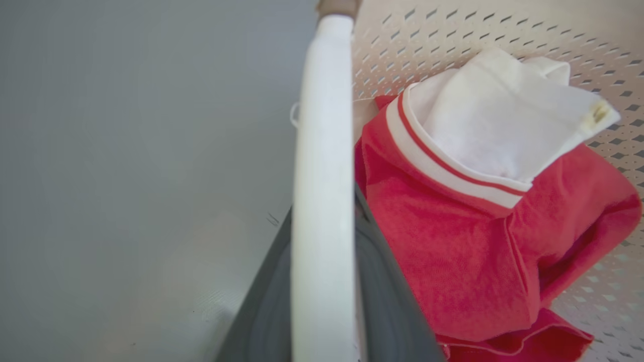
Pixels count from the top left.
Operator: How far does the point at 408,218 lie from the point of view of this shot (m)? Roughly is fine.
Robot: 0.13
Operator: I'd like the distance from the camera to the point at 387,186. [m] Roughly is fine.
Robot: 0.14
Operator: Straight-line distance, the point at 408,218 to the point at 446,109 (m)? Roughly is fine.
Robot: 0.06
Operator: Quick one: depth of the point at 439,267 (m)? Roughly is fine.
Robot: 0.12
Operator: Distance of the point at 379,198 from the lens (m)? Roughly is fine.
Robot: 0.13
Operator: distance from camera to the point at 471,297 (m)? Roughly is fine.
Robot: 0.11
